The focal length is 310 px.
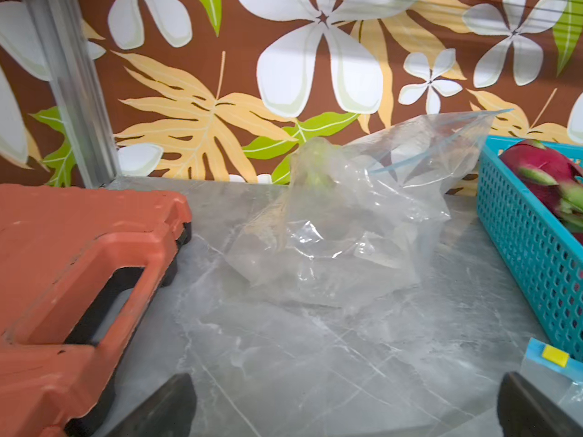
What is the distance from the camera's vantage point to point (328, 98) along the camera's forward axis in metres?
0.46

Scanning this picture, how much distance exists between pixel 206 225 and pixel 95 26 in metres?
0.28

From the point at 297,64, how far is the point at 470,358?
0.40 metres

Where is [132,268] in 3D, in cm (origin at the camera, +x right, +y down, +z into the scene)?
(-13.2, 4.0, 29.3)

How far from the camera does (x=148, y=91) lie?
0.48 metres

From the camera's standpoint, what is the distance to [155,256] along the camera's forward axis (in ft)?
0.95

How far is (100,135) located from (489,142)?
555 mm

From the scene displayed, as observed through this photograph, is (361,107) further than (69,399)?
Yes

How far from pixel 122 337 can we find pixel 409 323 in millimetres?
228

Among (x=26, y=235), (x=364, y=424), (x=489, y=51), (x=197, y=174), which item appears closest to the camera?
(x=364, y=424)

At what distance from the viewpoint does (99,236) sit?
0.28 meters

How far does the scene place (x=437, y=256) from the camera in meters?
0.36

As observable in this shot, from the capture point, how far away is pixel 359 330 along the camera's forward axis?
0.901 ft

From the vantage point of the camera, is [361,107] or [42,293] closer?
[42,293]

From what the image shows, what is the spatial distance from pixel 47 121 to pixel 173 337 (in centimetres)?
34.0

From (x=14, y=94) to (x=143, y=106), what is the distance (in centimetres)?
13.2

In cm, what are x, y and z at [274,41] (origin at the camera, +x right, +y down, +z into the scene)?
(-1.9, -22.6, 43.2)

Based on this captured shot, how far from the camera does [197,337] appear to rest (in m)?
0.27

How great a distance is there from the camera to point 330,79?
45.1cm

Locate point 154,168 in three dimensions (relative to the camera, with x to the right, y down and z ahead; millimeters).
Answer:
(-213, -74, 543)

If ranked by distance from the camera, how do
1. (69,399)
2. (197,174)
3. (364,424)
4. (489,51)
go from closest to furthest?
(69,399), (364,424), (489,51), (197,174)

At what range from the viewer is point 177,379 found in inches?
3.79

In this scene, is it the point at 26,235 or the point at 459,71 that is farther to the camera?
the point at 459,71
